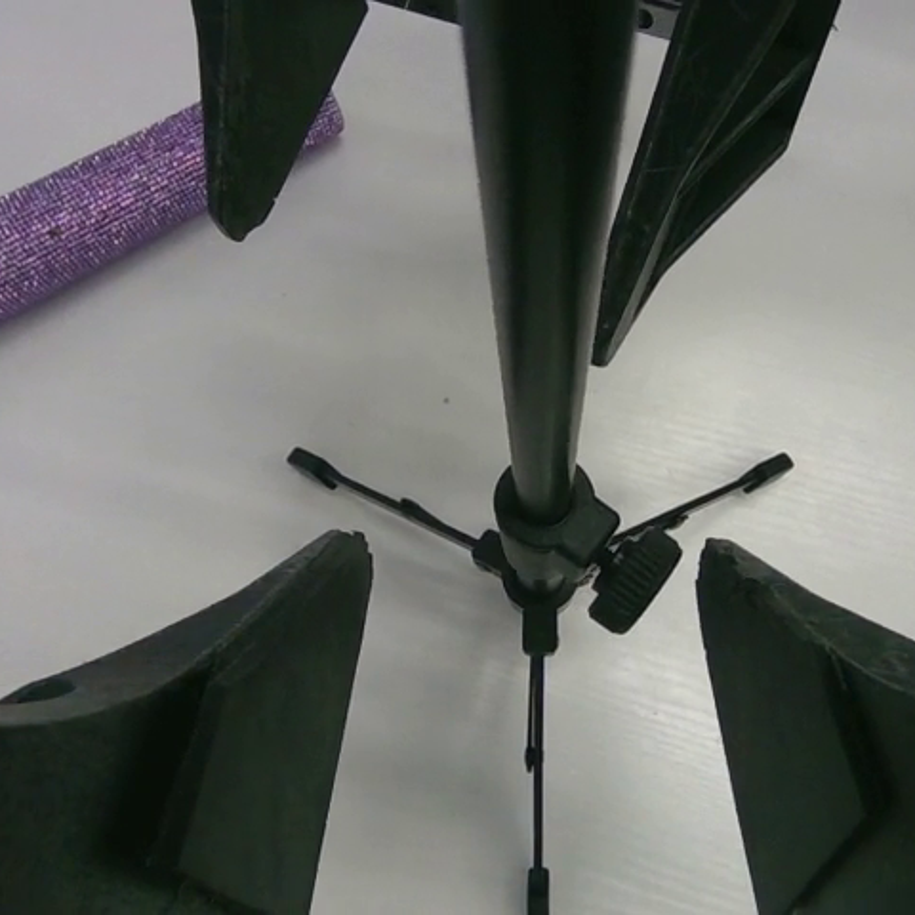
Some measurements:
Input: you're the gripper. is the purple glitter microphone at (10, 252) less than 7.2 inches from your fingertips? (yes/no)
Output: No.
